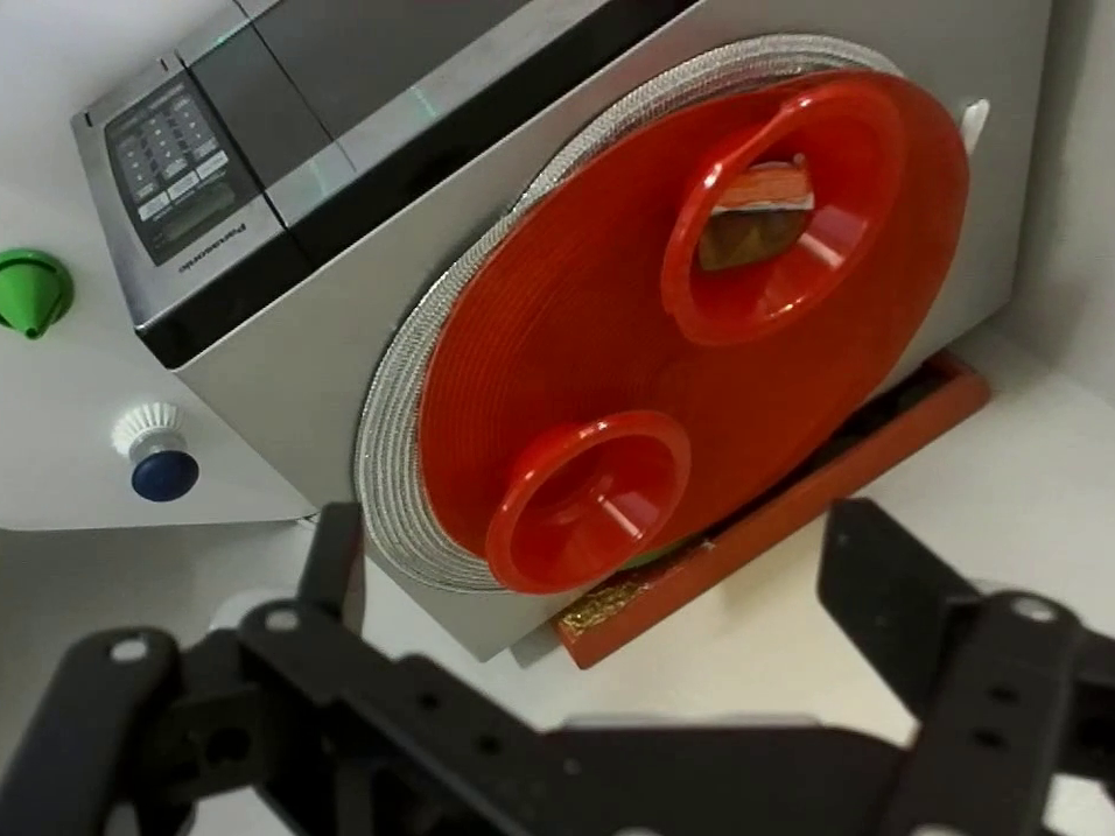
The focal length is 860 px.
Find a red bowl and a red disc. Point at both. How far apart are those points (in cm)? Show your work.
Red bowl: at (601, 473), depth ~ 60.4 cm
Red disc: at (518, 357), depth ~ 50.3 cm
Offset across the image ~ 10.1 cm
Depth offset = 60.4 - 50.3 = 10.1 cm
Total distance = sqrt(offset across the image**2 + depth offset**2) = sqrt(10.1**2 + 10.1**2) = 14.3 cm
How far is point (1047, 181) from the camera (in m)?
0.654
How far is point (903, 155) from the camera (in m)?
0.457
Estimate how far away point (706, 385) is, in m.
0.590
